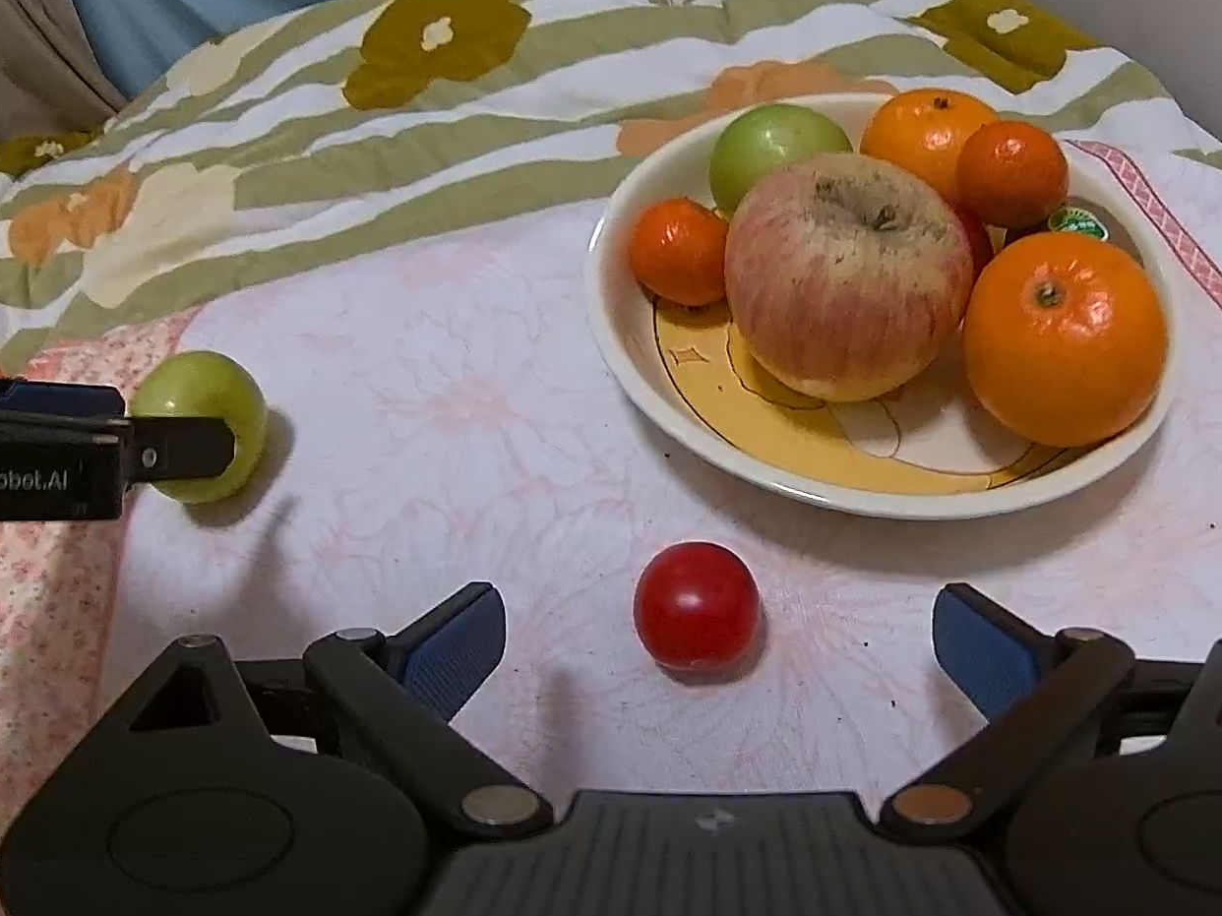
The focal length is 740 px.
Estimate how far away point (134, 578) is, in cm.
21.1
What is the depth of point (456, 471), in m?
0.230
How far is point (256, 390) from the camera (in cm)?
22.7
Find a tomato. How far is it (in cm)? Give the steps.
Position in the image: (699, 618)
Opposite edges: (635, 626), (760, 595)
Apparent size = sqrt((760 - 635)**2 + (626 - 595)**2) = 129 px
Actual size ~ 3.2 cm
Distance = focal length * actual size / apparent size = 740 * 3.2 / 129 = 18.4 cm
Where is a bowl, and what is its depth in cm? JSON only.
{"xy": [703, 444], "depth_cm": 18.7}
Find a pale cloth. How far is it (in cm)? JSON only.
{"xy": [467, 365], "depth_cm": 25.7}
